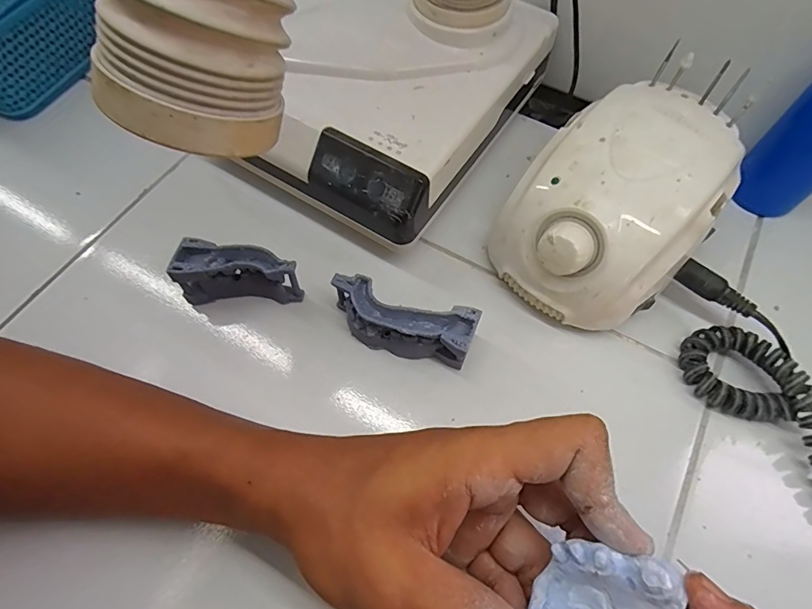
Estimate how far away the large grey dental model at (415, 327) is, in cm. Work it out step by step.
Edge pixels: (331, 283), (477, 326)
Real span: about 9.2 cm
Span in pixels = sqrt((477 - 331)^2 + (326 - 283)^2) = 152 px
Focal length: about 450 px
Depth = focal length * real span / span in pixels = 450 * 9.2 / 152 = 27.2 cm
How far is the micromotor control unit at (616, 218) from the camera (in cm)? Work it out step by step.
Edge pixels: (698, 96), (527, 302)
Real span: about 16.5 cm
Span in pixels = sqrt((698 - 527)^2 + (302 - 96)^2) = 268 px
Depth = focal length * real span / span in pixels = 450 * 16.5 / 268 = 27.7 cm
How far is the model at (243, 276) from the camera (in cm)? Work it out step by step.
Edge pixels: (166, 271), (301, 289)
Real span: about 8.5 cm
Span in pixels = sqrt((301 - 166)^2 + (289 - 271)^2) = 136 px
Depth = focal length * real span / span in pixels = 450 * 8.5 / 136 = 28.1 cm
